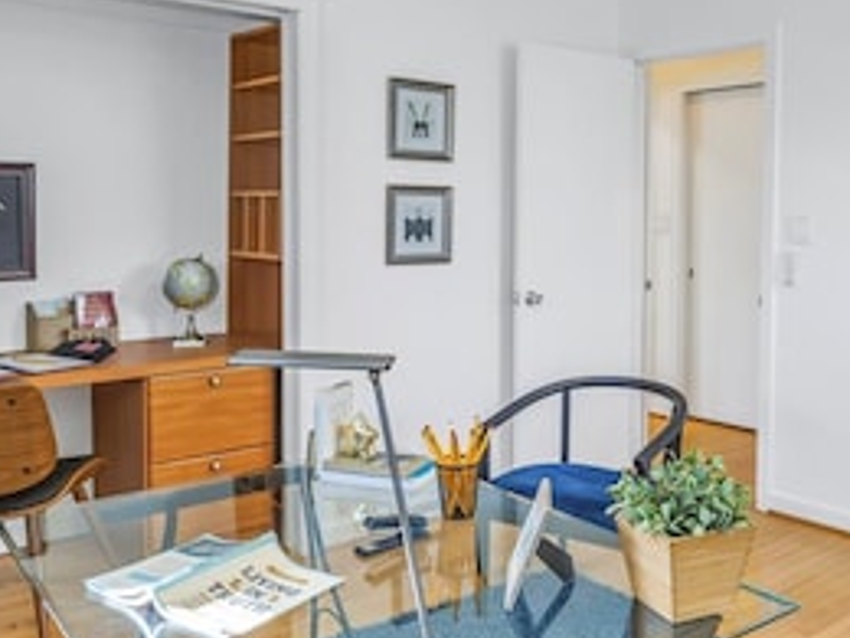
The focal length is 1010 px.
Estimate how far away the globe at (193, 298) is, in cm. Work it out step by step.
Endpoints: (183, 256), (204, 344)
Real span ≈ 34.5 cm
Span in pixels = √((204 − 183)² + (344 − 256)²) = 90 px
Distance = focal length × real span ÷ span in pixels = 1010 × 34.5 ÷ 90 = 387.2 cm
